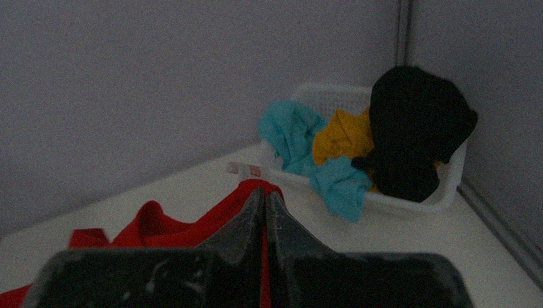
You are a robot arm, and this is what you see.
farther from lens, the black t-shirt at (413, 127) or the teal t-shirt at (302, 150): teal t-shirt
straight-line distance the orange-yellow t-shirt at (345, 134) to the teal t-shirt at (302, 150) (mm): 108
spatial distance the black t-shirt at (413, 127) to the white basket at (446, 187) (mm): 101
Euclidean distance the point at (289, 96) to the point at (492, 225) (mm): 470
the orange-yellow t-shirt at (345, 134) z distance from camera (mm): 530
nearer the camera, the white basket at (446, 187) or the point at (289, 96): white basket at (446, 187)
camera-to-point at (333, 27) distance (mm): 586
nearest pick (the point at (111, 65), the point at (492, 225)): point at (492, 225)
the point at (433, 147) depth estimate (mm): 446
